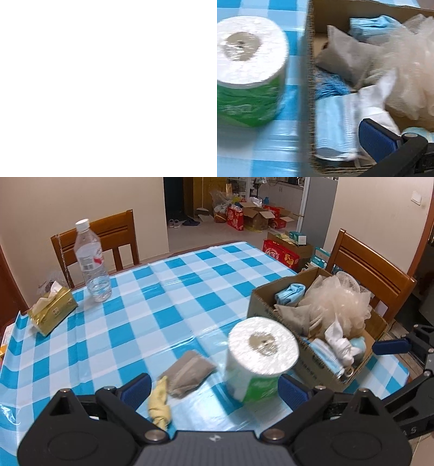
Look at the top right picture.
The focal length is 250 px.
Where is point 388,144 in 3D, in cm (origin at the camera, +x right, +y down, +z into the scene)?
(2.8, 2.5, 10.4)

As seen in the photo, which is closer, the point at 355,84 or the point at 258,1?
the point at 355,84

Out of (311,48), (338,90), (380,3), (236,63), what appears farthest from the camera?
(380,3)

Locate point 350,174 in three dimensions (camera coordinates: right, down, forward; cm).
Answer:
(2.6, 8.2, 22.4)

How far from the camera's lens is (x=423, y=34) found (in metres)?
0.266

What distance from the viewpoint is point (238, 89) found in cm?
22.2

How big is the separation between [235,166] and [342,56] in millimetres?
193

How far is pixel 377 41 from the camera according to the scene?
324mm

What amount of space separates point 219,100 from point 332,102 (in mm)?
129

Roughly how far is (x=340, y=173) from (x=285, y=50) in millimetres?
133

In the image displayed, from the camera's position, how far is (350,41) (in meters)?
0.337

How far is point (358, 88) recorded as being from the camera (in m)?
0.329

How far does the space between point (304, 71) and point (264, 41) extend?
0.087 m

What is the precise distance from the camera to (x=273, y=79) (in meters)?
0.235

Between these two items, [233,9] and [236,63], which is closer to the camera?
[236,63]

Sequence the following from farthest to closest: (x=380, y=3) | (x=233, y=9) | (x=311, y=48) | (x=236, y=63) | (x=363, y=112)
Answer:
(x=233, y=9) > (x=380, y=3) > (x=311, y=48) > (x=363, y=112) > (x=236, y=63)

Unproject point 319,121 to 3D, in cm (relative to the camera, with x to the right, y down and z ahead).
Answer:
(-0.6, 3.6, 26.7)

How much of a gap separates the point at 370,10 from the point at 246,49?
0.718 ft

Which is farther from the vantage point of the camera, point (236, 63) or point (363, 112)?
point (363, 112)

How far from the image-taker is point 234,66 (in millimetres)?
226

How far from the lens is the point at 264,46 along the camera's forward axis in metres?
0.246

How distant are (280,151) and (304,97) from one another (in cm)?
7.6

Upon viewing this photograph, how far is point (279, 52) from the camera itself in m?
0.246
